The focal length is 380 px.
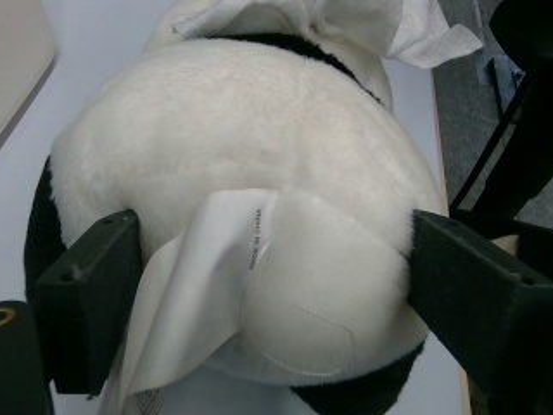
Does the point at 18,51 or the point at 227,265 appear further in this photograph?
the point at 18,51

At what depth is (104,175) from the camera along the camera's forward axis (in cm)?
9.3

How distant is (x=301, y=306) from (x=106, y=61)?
28.6 centimetres

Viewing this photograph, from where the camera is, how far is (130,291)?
0.084 m

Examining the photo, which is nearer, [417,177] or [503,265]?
[503,265]

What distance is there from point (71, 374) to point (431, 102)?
30.0 cm

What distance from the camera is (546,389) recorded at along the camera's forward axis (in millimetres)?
66

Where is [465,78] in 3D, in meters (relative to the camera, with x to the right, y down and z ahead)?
(0.646, -0.443, 1.350)

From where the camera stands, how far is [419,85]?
1.004 ft

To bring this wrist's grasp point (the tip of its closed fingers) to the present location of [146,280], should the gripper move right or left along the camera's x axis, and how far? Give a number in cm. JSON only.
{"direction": "left", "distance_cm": 2.7}

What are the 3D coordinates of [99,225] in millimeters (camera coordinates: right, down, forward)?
(-40, 4, 81)

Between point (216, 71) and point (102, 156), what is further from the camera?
point (216, 71)

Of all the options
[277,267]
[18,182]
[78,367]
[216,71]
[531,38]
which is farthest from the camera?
[531,38]

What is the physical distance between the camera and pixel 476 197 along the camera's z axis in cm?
111.9

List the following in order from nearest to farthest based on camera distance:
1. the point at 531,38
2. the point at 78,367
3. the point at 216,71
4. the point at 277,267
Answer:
the point at 78,367, the point at 277,267, the point at 216,71, the point at 531,38

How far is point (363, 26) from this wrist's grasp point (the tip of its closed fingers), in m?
0.098

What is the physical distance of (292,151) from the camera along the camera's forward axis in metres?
0.091

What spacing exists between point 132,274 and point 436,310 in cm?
7.0

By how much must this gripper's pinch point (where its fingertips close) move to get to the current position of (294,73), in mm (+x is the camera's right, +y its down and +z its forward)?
(7, -50, 5)

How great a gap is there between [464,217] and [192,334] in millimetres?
475

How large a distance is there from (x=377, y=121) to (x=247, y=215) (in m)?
0.046

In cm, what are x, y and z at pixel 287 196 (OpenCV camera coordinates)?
(0.2, -0.3, 8.7)

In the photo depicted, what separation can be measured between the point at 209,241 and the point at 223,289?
0.012 meters

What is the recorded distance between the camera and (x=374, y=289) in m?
0.091

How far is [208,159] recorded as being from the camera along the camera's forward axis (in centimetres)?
8.9

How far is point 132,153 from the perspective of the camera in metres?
0.093

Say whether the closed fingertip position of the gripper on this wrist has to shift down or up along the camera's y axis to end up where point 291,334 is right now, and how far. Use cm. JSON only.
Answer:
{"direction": "down", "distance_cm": 2.2}
